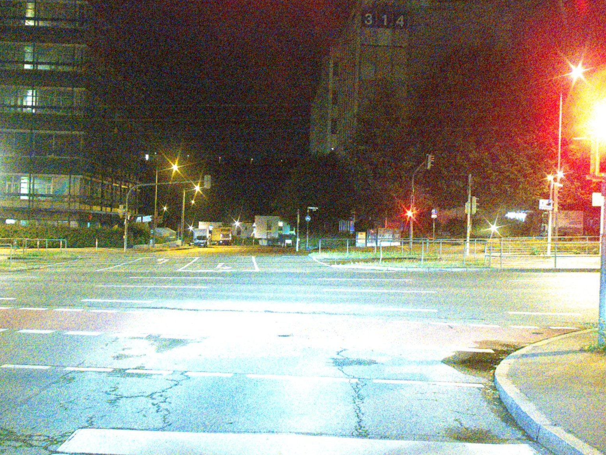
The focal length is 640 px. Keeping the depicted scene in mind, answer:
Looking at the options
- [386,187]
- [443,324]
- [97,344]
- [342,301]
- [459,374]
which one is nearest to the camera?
[459,374]

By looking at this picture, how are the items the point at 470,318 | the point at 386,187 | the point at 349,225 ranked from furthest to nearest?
the point at 349,225, the point at 386,187, the point at 470,318

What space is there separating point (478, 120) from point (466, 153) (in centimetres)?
302

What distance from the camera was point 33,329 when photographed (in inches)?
375

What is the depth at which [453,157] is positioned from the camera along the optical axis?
177ft

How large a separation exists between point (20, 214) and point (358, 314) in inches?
2108

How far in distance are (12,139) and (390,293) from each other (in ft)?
171

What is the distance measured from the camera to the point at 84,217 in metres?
59.9

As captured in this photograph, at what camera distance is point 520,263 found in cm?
2724

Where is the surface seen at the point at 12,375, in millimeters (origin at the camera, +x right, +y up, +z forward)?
(-3009, -1467, 6586)

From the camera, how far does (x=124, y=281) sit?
18.9 m

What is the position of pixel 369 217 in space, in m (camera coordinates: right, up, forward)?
(6.63, 0.94, 63.45)

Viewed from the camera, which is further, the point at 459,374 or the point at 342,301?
the point at 342,301

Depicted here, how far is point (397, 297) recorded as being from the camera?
604 inches

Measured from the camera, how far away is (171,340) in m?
8.90

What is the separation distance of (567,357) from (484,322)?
11.8ft

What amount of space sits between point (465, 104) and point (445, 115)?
82.3 inches

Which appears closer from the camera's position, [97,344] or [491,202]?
[97,344]

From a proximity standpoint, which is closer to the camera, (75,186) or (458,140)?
(458,140)

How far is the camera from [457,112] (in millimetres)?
54351

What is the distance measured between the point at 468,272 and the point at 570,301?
703 centimetres

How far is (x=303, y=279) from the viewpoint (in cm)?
2004

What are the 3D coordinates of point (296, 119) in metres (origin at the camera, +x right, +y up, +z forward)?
(-0.33, 4.98, 30.97)
